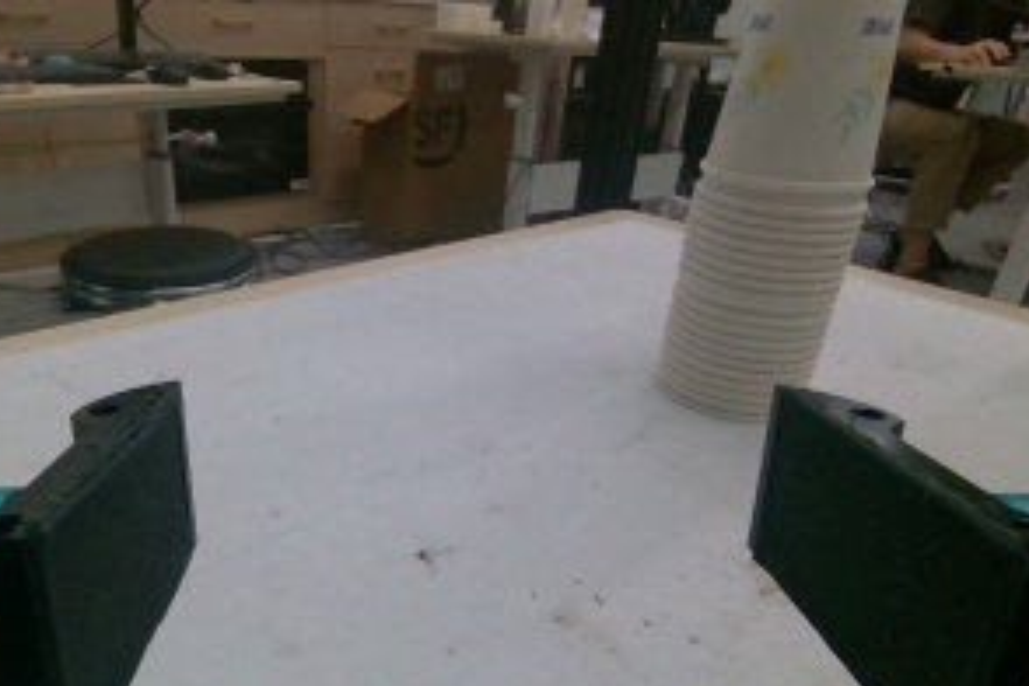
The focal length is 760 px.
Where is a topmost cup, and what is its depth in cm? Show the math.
Location: (810, 82)
Endpoints: (736, 69), (883, 99)
Size in pixels = sqrt((883 - 736)^2 + (99 - 69)^2) = 150 px
True size ≈ 5.8 cm
Depth = focal length * true size / size in pixels = 760 * 5.8 / 150 = 29.4 cm
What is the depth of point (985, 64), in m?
2.142
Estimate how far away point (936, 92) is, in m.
2.695
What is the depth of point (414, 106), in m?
2.571
